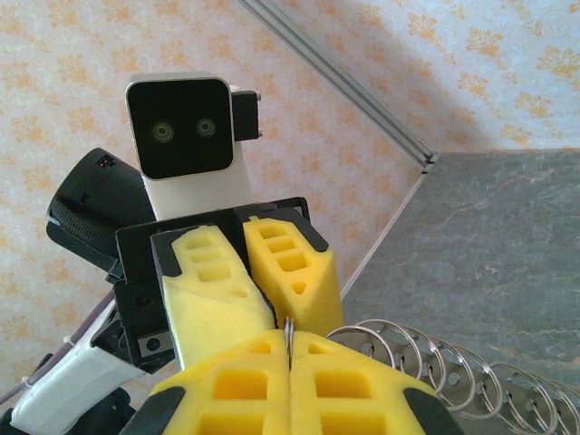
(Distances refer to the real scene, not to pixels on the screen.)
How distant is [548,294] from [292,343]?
19.13 inches

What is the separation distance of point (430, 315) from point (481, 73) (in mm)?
382

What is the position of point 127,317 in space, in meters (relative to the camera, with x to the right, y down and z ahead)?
(-0.075, 0.046, 0.158)

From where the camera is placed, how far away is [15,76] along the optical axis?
0.65 metres

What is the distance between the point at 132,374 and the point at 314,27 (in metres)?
0.68

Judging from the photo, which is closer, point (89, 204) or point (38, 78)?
point (89, 204)

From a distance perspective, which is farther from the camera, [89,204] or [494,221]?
[494,221]

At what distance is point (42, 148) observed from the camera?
0.68m

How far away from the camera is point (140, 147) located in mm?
152

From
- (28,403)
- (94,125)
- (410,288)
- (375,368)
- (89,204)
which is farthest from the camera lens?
(94,125)

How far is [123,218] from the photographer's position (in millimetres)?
214

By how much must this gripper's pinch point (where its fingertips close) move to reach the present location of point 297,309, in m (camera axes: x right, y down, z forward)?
(0.001, -0.008, 0.009)

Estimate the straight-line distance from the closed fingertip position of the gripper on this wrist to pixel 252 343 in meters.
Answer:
0.02

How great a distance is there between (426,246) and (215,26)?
24.05 inches

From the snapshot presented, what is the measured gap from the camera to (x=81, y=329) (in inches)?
13.06

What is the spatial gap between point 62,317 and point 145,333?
72.5 centimetres

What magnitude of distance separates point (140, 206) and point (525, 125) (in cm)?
60.0

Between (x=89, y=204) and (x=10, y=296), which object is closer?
(x=89, y=204)

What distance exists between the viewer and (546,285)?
0.45 meters

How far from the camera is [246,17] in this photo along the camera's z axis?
2.411ft

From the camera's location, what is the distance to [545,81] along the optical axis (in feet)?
1.52

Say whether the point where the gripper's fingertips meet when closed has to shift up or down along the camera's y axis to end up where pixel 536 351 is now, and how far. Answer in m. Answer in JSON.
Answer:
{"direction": "down", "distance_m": 0.126}

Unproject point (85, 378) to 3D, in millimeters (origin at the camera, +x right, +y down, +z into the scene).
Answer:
(-186, 147, 314)

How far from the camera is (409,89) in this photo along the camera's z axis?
0.69m

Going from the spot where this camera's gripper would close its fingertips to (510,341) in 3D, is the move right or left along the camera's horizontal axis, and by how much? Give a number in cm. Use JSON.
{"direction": "right", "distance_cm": 27.5}

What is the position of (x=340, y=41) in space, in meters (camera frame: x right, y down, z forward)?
(0.091, -0.340, 0.691)

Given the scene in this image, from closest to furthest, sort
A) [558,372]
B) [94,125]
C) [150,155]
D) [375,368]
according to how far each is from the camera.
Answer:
[375,368] → [150,155] → [558,372] → [94,125]
